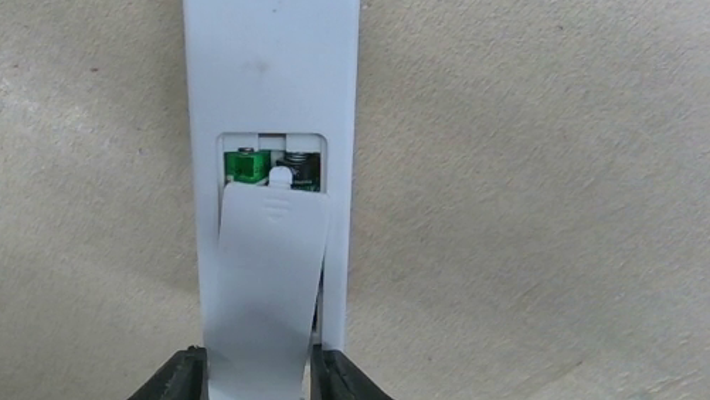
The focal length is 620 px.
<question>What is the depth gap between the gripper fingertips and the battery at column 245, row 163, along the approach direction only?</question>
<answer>Estimated 0.023 m.</answer>
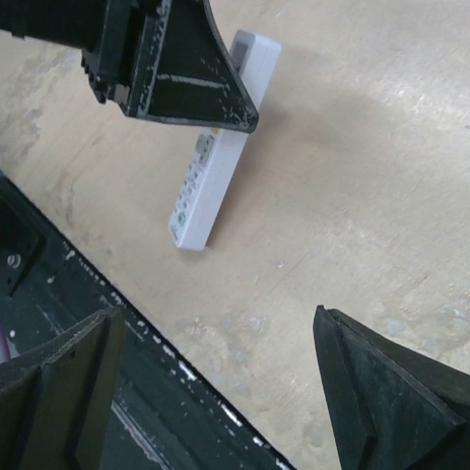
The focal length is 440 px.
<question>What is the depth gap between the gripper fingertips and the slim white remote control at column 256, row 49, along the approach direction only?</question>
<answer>Estimated 0.173 m.</answer>
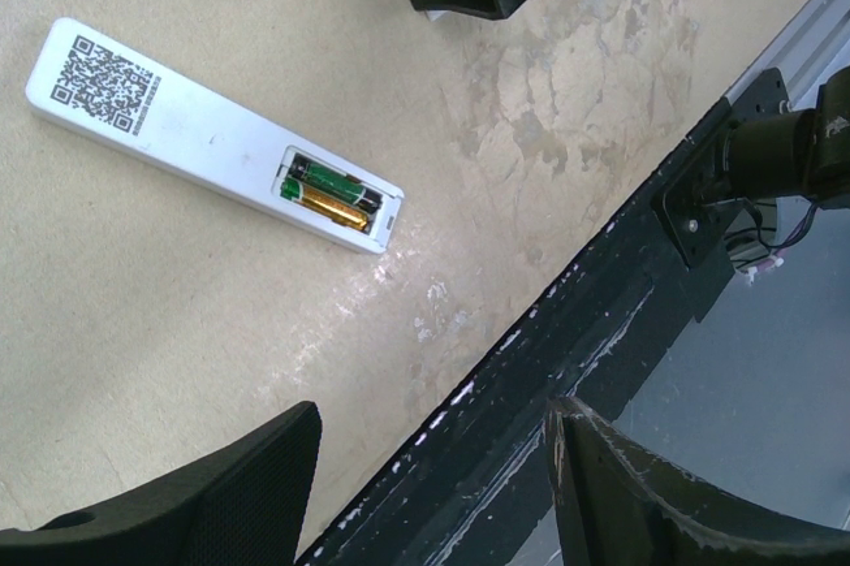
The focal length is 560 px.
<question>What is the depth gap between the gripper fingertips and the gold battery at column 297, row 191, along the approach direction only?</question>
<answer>Estimated 0.126 m.</answer>
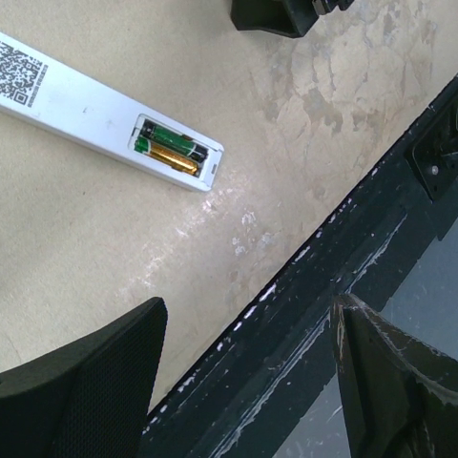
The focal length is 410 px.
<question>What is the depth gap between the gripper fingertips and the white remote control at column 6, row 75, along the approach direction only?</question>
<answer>Estimated 0.118 m.</answer>
